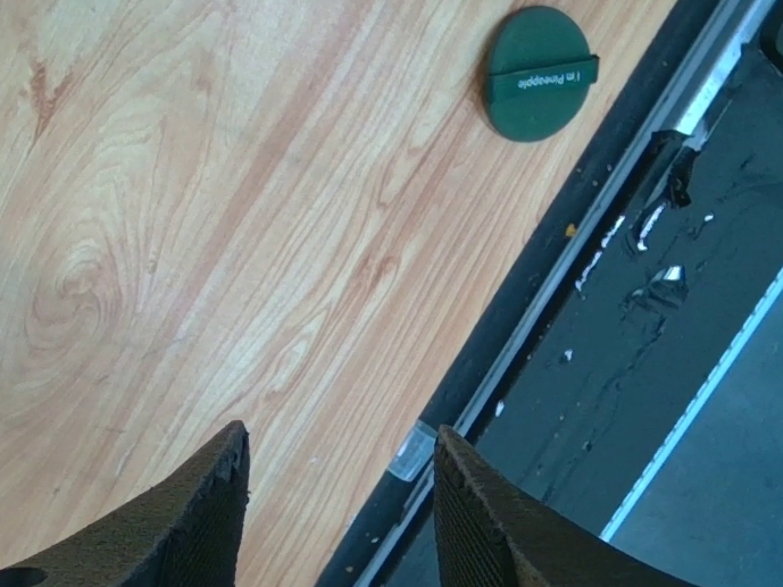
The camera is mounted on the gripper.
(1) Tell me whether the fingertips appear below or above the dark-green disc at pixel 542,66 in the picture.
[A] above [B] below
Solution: [B] below
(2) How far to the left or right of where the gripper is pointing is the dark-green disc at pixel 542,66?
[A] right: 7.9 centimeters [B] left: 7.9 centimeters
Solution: [A] right: 7.9 centimeters
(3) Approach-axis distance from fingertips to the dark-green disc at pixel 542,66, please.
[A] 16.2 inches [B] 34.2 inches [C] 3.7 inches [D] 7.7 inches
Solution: [D] 7.7 inches
